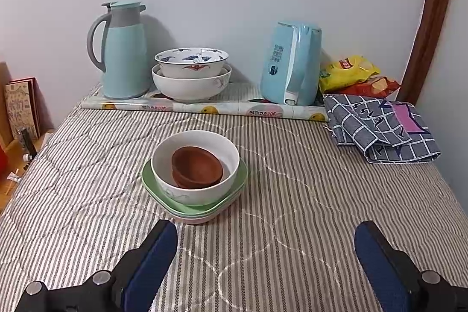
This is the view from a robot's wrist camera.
Q: From the green square plate at (x=190, y=212), in which camera directions and by how much does the white bowl at (x=209, y=140) lie? Left/right, up/down, forward/back please. Use inches.
A: 0.5 inches to the right, 3.7 inches up, 2.6 inches forward
Q: Is the measured width of the blue kettle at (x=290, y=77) above 2.2 inches?
A: yes
Q: To bring the small brown bowl at (x=195, y=166) to the blue kettle, should the robot move it toward the left or the right side of the image?
A: right
Q: What depth direction, closer to the camera or farther from it, takes the blue kettle to the green square plate at (x=190, y=212)?
A: closer
Q: To be at the blue kettle, must the small brown bowl at (x=195, y=166) go farther from the camera or closer to it?
A: farther
Q: Is the white bowl at (x=209, y=140) located up or down from the blue kettle, as seen in the picture?
A: down
Q: With respect to the blue kettle, does the small brown bowl at (x=195, y=166) appear down or up in the frame?
A: down
